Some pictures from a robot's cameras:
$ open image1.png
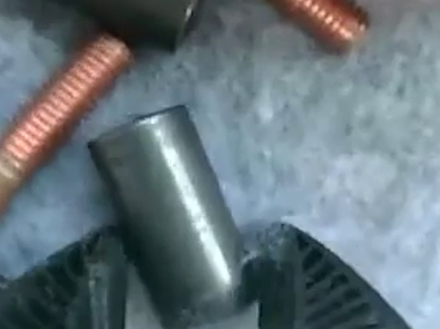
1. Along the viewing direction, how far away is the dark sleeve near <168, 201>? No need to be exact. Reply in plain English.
The dark sleeve near <168, 201> sits about 11 centimetres away.
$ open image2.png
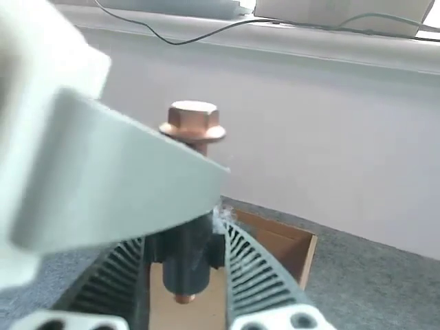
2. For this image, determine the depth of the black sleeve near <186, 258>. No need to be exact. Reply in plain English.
I'd say 11 centimetres.
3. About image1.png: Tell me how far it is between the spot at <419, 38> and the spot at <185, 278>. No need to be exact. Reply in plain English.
Estimated: 5 centimetres.
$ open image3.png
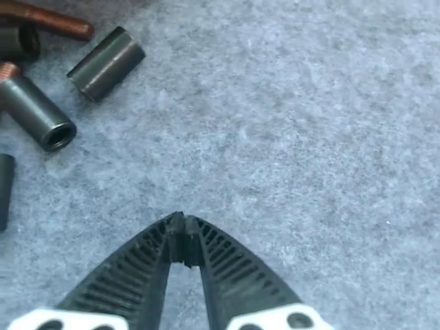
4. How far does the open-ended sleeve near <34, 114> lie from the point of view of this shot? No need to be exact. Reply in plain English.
Close to 14 centimetres.
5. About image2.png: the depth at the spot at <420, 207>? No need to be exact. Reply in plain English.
That's 39 centimetres.
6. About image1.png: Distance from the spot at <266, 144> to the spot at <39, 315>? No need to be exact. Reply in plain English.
Roughly 4 centimetres.
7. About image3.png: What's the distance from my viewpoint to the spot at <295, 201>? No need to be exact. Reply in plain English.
Roughly 14 centimetres from the viewpoint.
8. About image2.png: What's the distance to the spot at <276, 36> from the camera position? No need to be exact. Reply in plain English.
33 centimetres.
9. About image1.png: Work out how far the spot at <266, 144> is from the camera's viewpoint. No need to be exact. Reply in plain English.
The camera is 11 centimetres from the spot at <266, 144>.
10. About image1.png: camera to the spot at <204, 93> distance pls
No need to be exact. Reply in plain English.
Somewhere near 11 centimetres.
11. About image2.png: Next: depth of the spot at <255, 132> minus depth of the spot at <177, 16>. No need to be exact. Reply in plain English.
6 centimetres behind.
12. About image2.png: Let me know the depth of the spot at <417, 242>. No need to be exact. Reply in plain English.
About 41 centimetres from the camera.
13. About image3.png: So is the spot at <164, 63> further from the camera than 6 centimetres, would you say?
Yes
